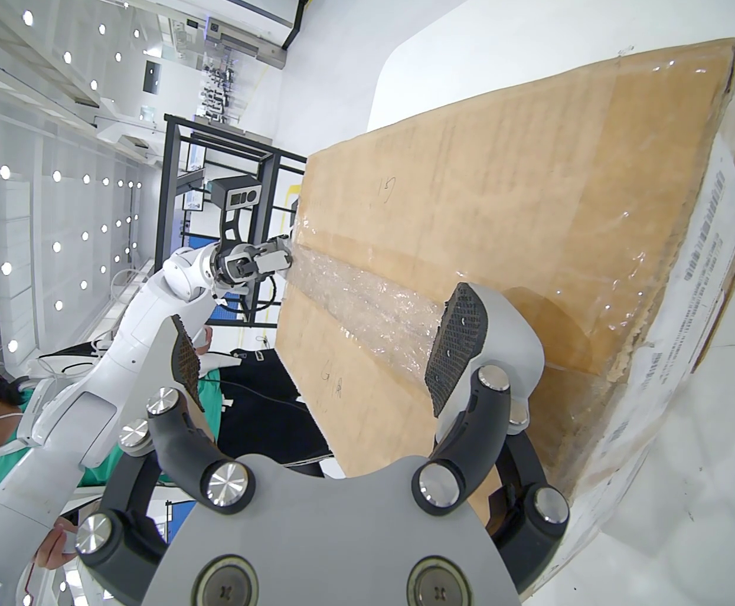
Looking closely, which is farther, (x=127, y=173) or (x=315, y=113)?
(x=127, y=173)

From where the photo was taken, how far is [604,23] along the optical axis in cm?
20.8

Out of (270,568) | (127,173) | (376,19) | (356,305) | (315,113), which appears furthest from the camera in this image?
(127,173)

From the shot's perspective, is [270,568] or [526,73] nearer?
[270,568]

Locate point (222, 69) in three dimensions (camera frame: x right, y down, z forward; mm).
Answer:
(-2103, -3369, 3745)

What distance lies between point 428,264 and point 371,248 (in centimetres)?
7.1

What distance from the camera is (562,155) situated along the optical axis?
4.29 inches

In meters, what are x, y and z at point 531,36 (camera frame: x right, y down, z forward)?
(0.163, -0.262, 0.261)

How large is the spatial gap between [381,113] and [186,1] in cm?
460.3

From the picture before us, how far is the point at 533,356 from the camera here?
0.253ft

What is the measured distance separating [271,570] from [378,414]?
5.46 inches

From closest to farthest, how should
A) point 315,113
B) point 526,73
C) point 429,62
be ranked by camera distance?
1. point 526,73
2. point 429,62
3. point 315,113

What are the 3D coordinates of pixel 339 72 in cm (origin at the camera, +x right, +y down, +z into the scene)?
(-24.7, -194.4, 227.7)

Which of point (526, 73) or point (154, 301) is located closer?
point (526, 73)

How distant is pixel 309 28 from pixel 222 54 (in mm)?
1573

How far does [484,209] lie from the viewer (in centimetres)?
13.3

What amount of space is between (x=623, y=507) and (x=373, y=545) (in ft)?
0.799

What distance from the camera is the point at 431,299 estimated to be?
0.138m

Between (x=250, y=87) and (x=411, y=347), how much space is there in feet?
17.460

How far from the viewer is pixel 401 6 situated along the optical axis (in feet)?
5.215

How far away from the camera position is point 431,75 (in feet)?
1.234

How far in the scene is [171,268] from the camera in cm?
43.6

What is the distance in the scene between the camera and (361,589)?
1.85 inches
